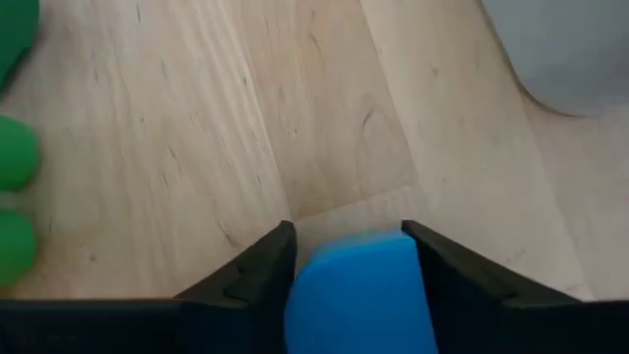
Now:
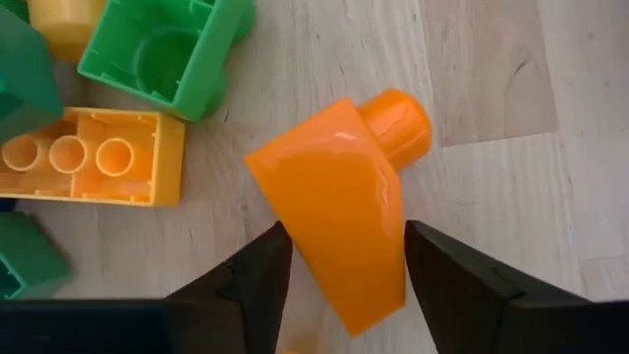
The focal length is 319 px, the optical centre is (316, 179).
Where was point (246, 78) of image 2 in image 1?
[67, 179]
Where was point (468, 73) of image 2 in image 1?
[311, 133]
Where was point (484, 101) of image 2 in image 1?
[333, 162]
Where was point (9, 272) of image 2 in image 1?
out of view
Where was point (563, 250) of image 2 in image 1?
hidden
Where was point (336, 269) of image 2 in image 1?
out of view
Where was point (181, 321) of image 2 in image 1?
on the gripper
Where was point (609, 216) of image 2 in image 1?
hidden
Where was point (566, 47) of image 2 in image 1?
[412, 89]
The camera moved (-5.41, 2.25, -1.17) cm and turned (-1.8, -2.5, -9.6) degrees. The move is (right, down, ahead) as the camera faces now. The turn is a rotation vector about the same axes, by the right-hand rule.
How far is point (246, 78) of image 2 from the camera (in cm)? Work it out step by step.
In image 1: (67, 179)
Lens distortion: small
Without the rotation = (67, 179) rotated by (1.8, 2.5, 9.6) degrees = (92, 130)
Disparity in x = 92 - 246 = -154 px
Pixels from centre = 92 - 316 = -224 px
Depth = (focal length * move right - pixels from centre * move ahead) / disparity = (319 * (-5.41) - (-224) * (-1.17)) / (-154) = (-1725.79 - 262.08) / (-154) = -1987.87 / (-154) = 12.9 cm
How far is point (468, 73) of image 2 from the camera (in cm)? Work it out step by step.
In image 1: (311, 133)
Lens distortion: small
Without the rotation = (311, 133) rotated by (1.8, 2.5, 9.6) degrees = (333, 124)
Disparity in x = 333 - 468 = -135 px
Pixels from centre = 333 - 316 = 17 px
Depth = (focal length * move right - pixels from centre * move ahead) / disparity = (319 * (-5.41) - 17 * (-1.17)) / (-135) = (-1725.79 - (-19.89)) / (-135) = -1705.9 / (-135) = 12.6 cm
